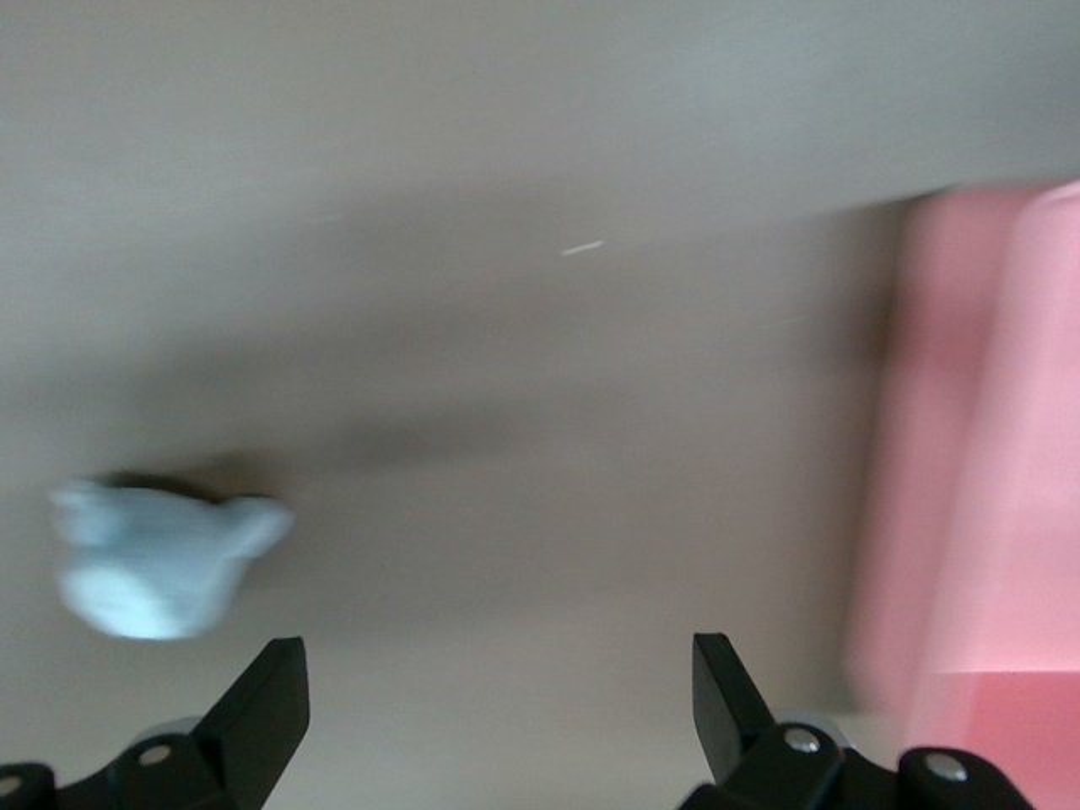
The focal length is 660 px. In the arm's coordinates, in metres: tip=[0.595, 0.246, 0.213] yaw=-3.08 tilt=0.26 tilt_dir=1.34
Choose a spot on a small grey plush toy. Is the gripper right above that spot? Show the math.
Small grey plush toy: at (156, 564)
Going straight down, the gripper lands at: (549, 380)
Offset right in the picture: about -0.218 m
Offset up in the picture: about -0.096 m
Picture right, in the arm's axes = (cos(yaw), sin(yaw)) = (cos(-3.08), sin(-3.08)) = (-0.998, -0.062)
Picture up, in the arm's axes = (-sin(yaw), cos(yaw)) = (0.062, -0.998)
Move = offset right * picture right + offset up * picture up = -0.218 * (-0.998, -0.062) + (-0.096) * (0.062, -0.998) = (0.212, 0.109) m
Goal = tip + move = (0.595, 0.246) + (0.212, 0.109) = (0.807, 0.355) m
Length of the move = sqrt(0.212^2 + 0.109^2) = 0.238 m
Lined up (within 0.02 m)? 0.238 >= 0.02, so no
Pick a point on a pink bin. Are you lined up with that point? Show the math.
Pink bin: at (988, 577)
Going straight down, the gripper lands at: (549, 380)
Offset right in the picture: about 0.269 m
Offset up in the picture: about -0.126 m
Picture right, in the arm's axes = (cos(yaw), sin(yaw)) = (cos(-3.08), sin(-3.08)) = (-0.998, -0.062)
Picture up, in the arm's axes = (-sin(yaw), cos(yaw)) = (0.062, -0.998)
Move = offset right * picture right + offset up * picture up = 0.269 * (-0.998, -0.062) + (-0.126) * (0.062, -0.998) = (-0.276, 0.109) m
Goal = tip + move = (0.595, 0.246) + (-0.276, 0.109) = (0.319, 0.355) m
Length of the move = sqrt((-0.276)^2 + 0.109^2) = 0.297 m
Lined up (within 0.02 m)? 0.297 >= 0.02, so no
